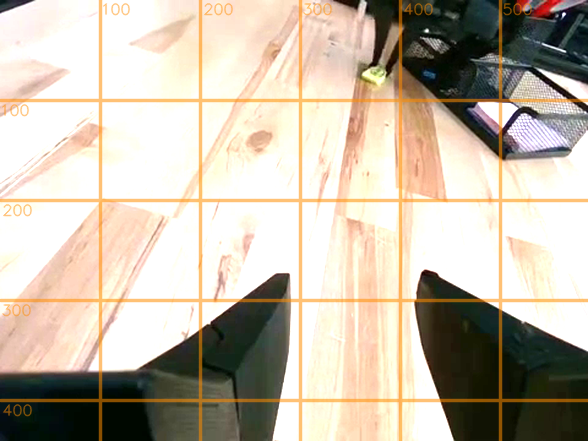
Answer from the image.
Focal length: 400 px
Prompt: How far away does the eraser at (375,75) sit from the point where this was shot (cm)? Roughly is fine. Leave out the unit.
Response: 44

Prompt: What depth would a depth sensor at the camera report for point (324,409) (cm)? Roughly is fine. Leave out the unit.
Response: 17

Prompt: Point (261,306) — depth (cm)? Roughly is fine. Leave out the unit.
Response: 8

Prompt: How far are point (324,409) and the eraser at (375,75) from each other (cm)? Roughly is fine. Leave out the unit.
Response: 37

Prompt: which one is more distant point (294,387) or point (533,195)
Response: point (533,195)

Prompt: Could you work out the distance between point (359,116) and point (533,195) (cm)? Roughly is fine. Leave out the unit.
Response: 17

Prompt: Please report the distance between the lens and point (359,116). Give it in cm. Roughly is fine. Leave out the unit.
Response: 37

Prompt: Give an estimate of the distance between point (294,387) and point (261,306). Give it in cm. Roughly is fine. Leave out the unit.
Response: 11

